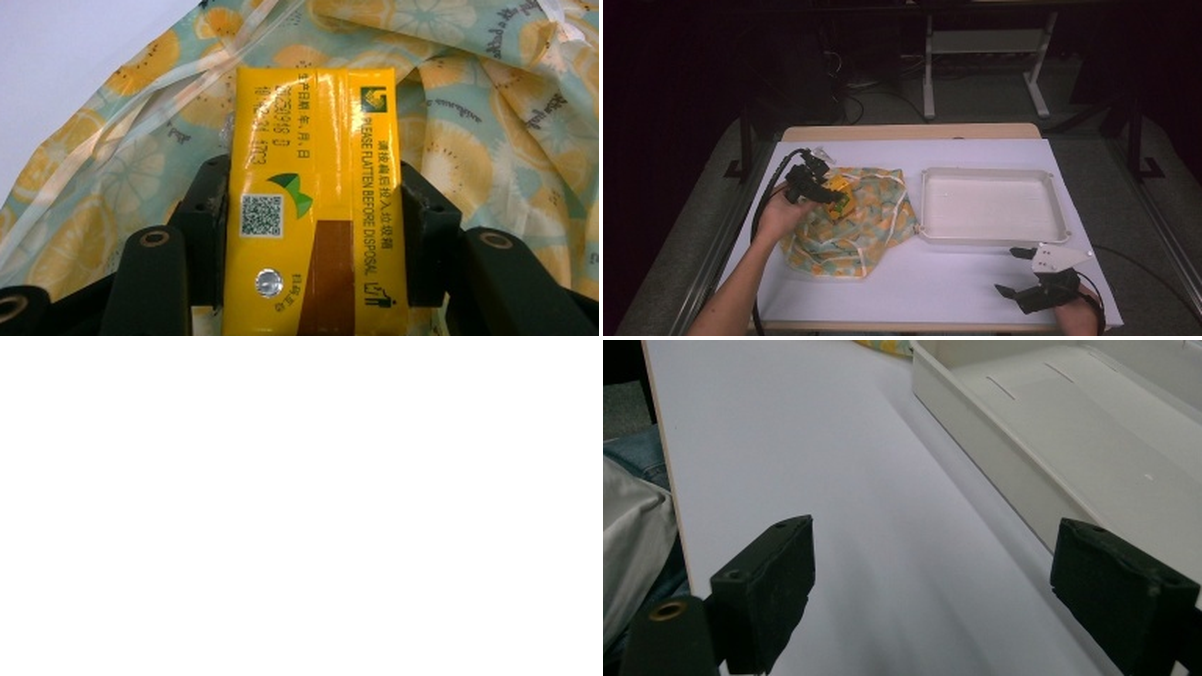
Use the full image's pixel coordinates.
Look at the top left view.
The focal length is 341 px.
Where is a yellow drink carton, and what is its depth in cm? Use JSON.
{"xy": [314, 199], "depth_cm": 8.3}
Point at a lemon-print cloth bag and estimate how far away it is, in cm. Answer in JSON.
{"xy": [490, 90], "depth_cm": 15.8}
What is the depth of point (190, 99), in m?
0.181
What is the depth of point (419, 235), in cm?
7.3
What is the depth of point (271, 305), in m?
0.076
